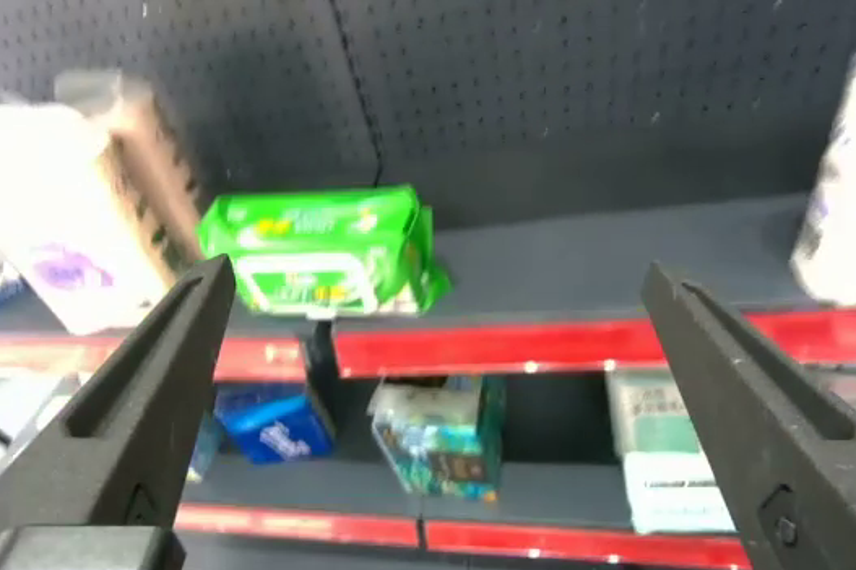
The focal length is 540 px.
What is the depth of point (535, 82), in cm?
60.5
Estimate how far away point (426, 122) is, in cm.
66.0
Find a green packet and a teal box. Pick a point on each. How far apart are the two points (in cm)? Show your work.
Green packet: pixel (328, 249), depth ~ 42.5 cm
Teal box: pixel (437, 423), depth ~ 63.6 cm
Difference across the image ~ 21.0 cm
Depth difference = 63.6 - 42.5 = 21.1 cm
Distance = sqrt(difference across the image**2 + depth difference**2) = sqrt(21.0**2 + 21.1**2) = 29.8 cm
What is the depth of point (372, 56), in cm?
62.2
